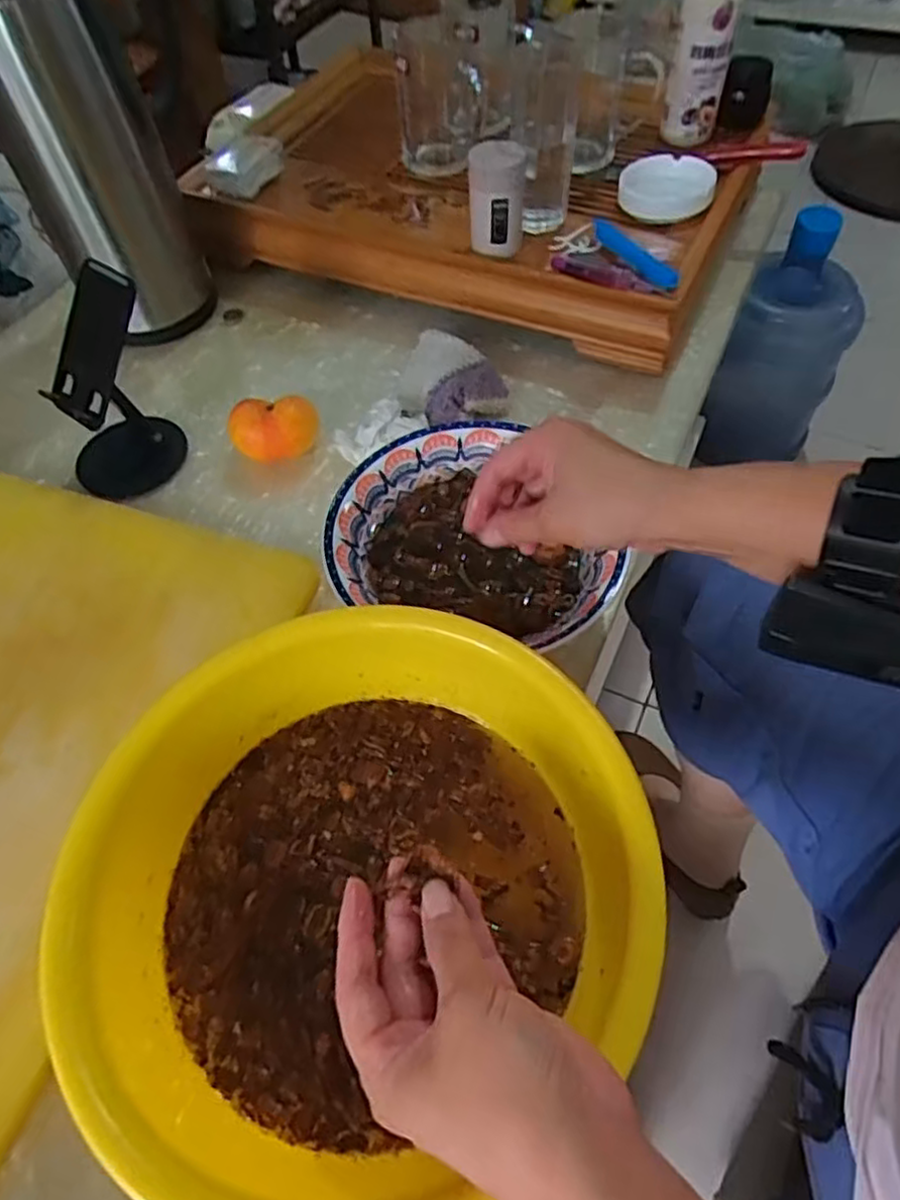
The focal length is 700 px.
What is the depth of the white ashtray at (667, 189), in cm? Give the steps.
Endpoints: (617, 189), (715, 189)
True span ≈ 9.6 cm
Span in pixels = 715 - 617 = 98 px
Depth = focal length * true span / span in pixels = 700 * 9.6 / 98 = 68.6 cm
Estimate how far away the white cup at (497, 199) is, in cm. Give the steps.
Endpoints: (497, 140), (492, 258)
True span ≈ 10.5 cm
Span in pixels = sqrt((497 - 492)^2 + (258 - 140)^2) = 118 px
Depth = focal length * true span / span in pixels = 700 * 10.5 / 118 = 62.3 cm
